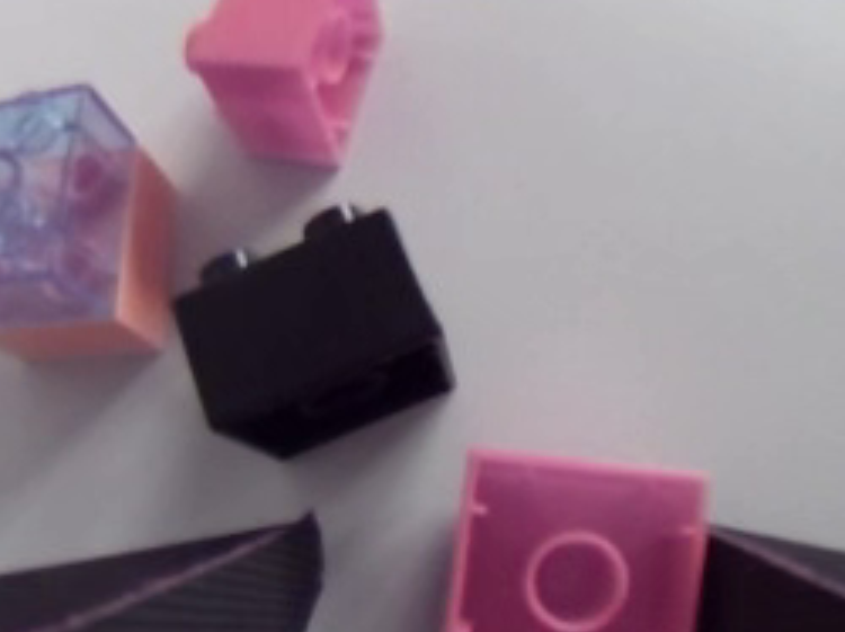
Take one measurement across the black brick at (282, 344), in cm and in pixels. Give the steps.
True size ≈ 3.0 cm
Edge pixels: (197, 380), (419, 288)
Apparent size = √((419 - 197)² + (380 - 288)²) = 240 px
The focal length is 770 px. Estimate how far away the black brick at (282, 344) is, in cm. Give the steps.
Depth = focal length · true size / apparent size = 770 · 3.0 / 240 = 9.6 cm
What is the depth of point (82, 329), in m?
0.11
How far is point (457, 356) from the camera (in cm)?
12.4
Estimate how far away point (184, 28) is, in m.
0.14
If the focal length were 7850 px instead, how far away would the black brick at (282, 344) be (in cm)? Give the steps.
Depth = focal length · true size / apparent size = 7850 · 3.0 / 240 = 98.1 cm
